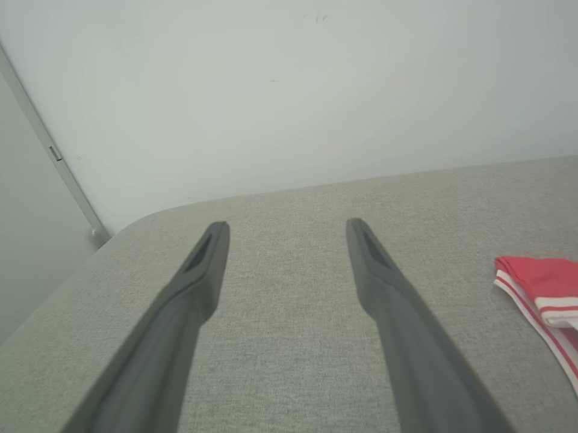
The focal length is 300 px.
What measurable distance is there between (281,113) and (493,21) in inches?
16.67

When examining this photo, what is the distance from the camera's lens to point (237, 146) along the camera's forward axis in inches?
26.41

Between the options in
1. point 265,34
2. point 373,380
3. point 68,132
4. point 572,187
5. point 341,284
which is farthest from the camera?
point 68,132

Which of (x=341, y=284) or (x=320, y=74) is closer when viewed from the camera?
(x=341, y=284)

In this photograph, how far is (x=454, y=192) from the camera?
373mm

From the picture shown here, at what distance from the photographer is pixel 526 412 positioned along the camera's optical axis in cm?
16.4

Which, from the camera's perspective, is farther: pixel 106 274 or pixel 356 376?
pixel 106 274

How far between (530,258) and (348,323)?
0.159 meters

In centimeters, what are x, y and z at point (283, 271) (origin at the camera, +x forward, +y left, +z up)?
(31.0, 0.5, -5.7)

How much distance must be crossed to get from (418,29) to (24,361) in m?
0.724

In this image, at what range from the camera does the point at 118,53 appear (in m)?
0.599

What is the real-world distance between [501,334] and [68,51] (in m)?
0.861

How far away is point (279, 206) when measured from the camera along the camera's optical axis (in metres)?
0.450

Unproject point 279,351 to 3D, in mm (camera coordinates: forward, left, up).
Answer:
(233, 7, -106)

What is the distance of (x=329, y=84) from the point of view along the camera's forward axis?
1.884ft

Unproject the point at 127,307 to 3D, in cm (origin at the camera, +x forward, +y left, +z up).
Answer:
(32.0, 17.2, -9.7)

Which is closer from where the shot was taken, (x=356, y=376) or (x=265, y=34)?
(x=356, y=376)

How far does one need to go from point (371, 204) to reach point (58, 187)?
77.9 cm

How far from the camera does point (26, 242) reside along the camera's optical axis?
0.660 m

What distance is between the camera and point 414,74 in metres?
0.542

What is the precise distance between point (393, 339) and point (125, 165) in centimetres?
81.0

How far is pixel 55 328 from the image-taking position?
323 mm

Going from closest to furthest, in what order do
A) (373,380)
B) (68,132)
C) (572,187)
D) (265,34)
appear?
(373,380) < (572,187) < (265,34) < (68,132)
